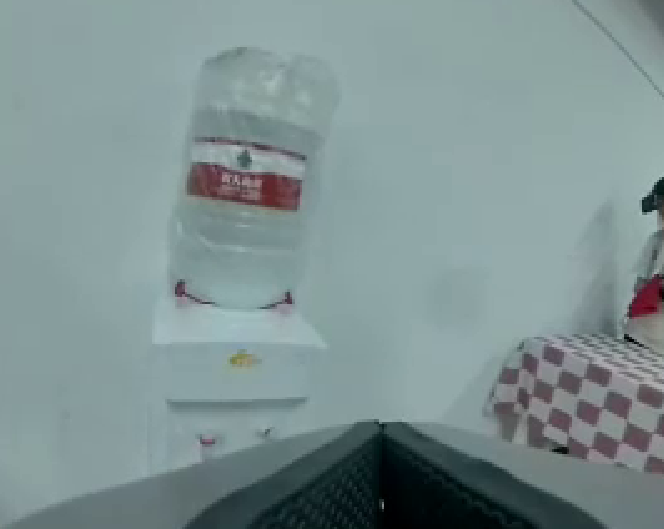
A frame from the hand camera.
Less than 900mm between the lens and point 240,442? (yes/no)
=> Yes
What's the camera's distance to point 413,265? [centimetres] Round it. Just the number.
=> 103
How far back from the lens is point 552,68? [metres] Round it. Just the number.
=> 1.12
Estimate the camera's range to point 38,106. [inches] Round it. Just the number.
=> 23
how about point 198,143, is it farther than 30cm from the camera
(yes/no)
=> Yes
